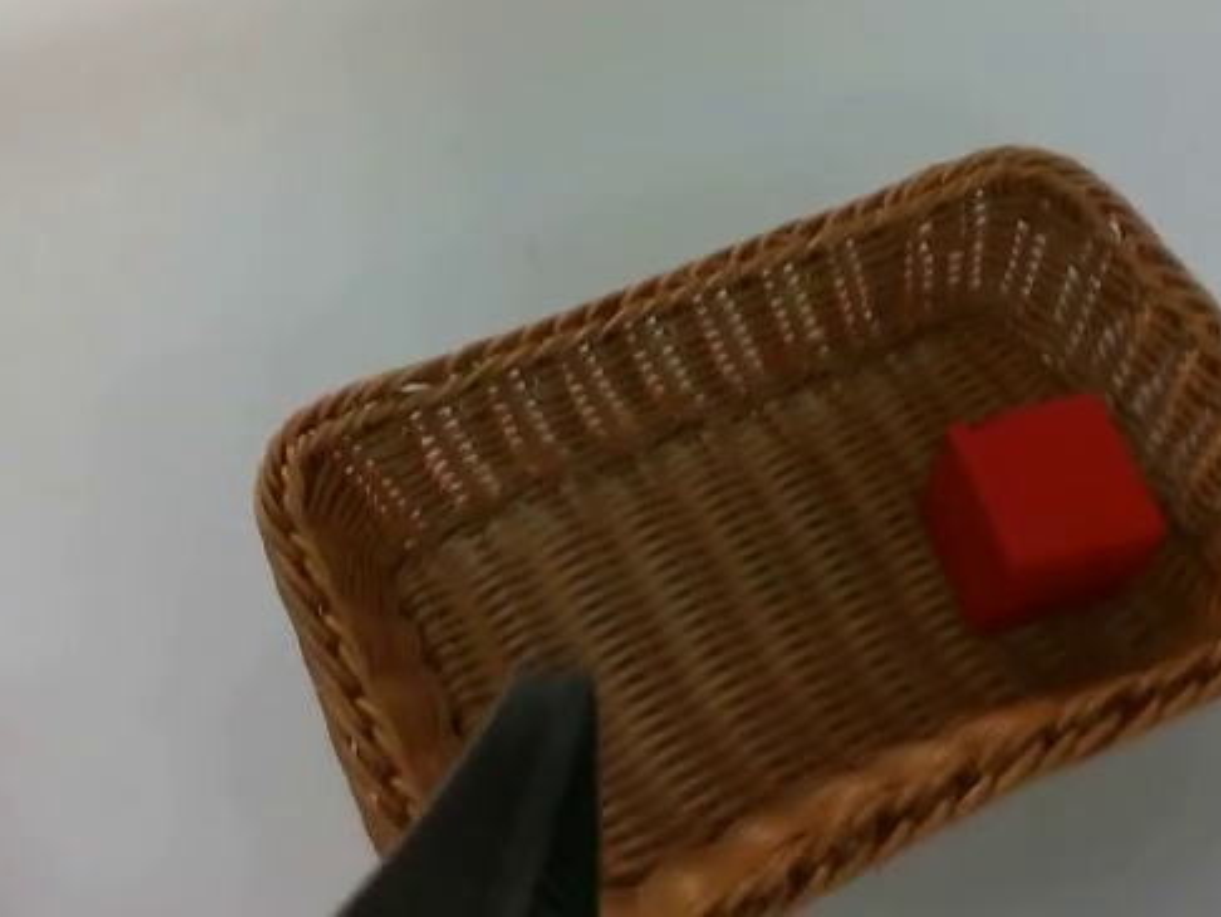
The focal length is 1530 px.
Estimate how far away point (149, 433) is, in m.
0.525
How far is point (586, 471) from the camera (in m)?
0.502
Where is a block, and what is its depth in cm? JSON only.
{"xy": [1046, 521], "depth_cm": 43.8}
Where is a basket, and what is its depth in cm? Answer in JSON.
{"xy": [654, 488], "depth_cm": 50.1}
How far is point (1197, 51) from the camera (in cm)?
64.0
